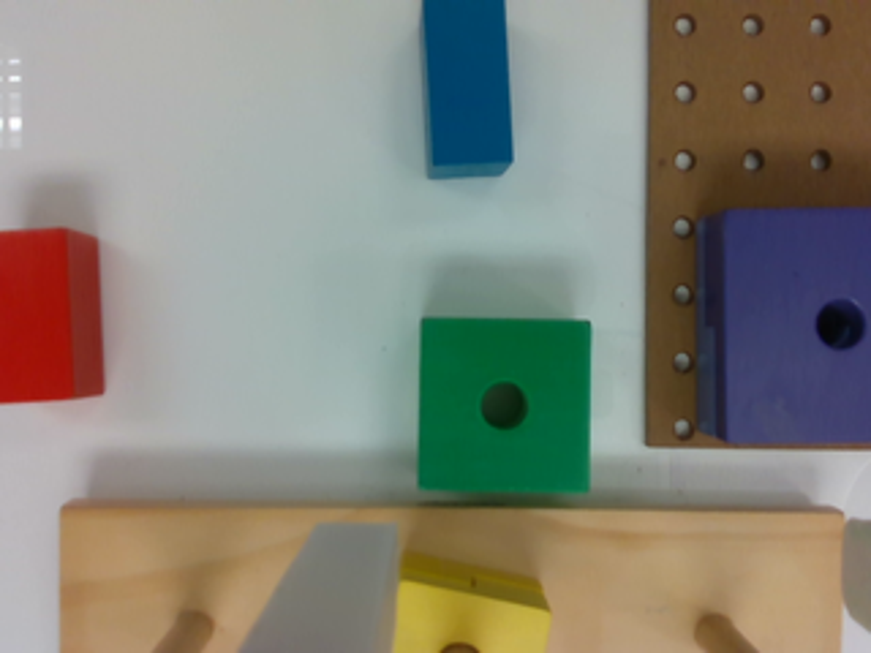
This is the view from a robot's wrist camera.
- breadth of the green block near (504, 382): 5.8 cm
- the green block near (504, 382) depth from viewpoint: 29.1 cm
